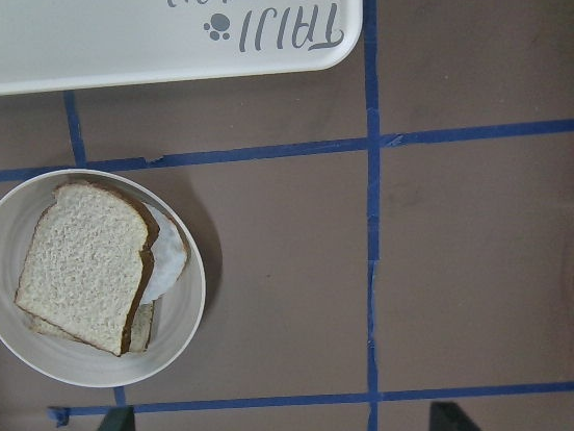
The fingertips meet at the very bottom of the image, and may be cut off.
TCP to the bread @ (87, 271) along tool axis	23.1 centimetres
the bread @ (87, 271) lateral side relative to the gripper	Left
